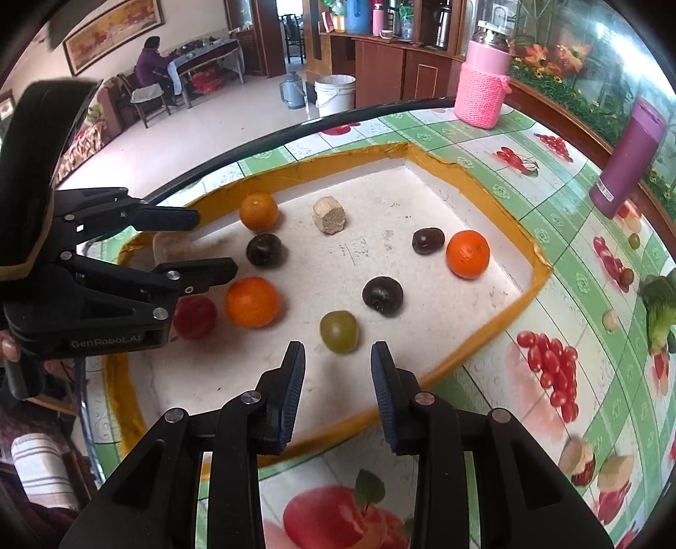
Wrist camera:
If I drag the small red round fruit located at [195, 313] straight toward the olive-green round fruit located at [339, 328], which way does it move in the image, right or left?
right
If the robot clears objects from left to right in the image, which does it pick first, the olive-green round fruit located at [339, 328] or the small red round fruit located at [195, 313]?
the small red round fruit
